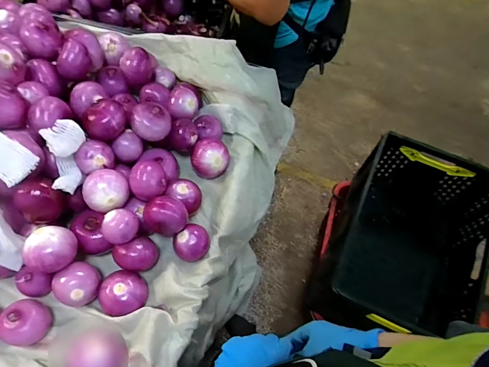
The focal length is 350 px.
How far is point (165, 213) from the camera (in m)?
0.650
